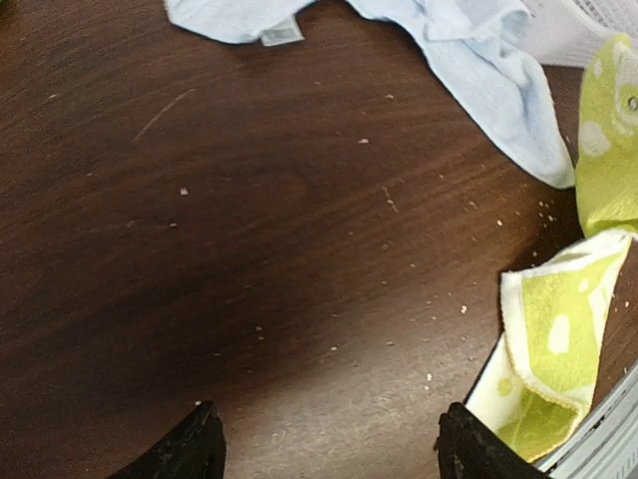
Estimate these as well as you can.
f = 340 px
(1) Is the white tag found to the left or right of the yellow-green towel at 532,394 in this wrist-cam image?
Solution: left
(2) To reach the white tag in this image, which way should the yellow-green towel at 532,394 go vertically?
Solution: up
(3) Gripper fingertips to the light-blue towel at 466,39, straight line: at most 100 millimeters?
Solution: No.
